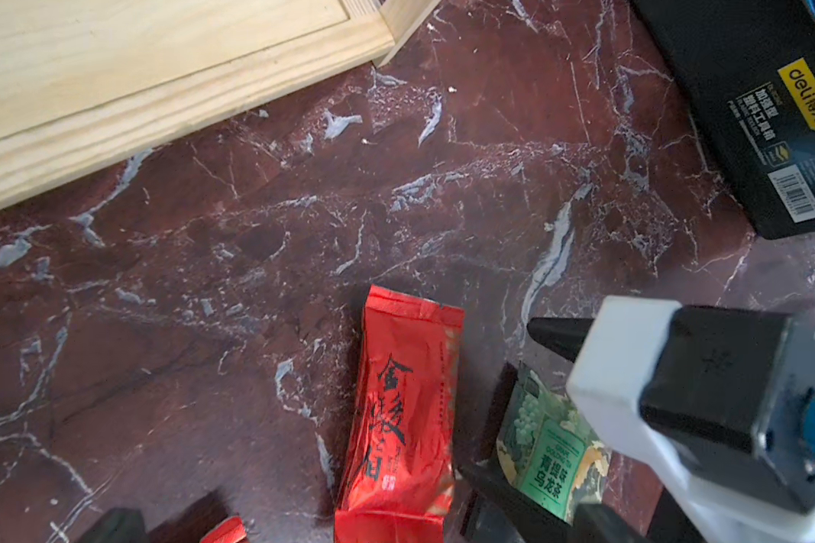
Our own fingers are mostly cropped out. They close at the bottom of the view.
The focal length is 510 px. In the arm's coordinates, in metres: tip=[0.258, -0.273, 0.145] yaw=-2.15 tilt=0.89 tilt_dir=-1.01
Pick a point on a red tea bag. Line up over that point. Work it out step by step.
Red tea bag: pixel (396, 494)
Going straight down, the gripper lands at: (208, 466)
Gap right in the picture ≈ 0.077 m
Gap up in the picture ≈ -0.012 m
Picture right, in the arm's axes = (cos(yaw), sin(yaw)) = (cos(-2.15), sin(-2.15)) = (-0.547, -0.837)
Picture up, in the arm's axes = (-sin(yaw), cos(yaw)) = (0.837, -0.547)
Move = gap right × picture right + gap up × picture up = 0.077 × (-0.547, -0.837) + (-0.012) × (0.837, -0.547) = (-0.052, -0.058) m
Goal = tip + move = (0.258, -0.273) + (-0.052, -0.058) = (0.206, -0.331) m
Length of the move = √((-0.052)² + (-0.058)²) = 0.078 m
Already lined up (within 0.02 m)? 0.078 ≥ 0.02, so no
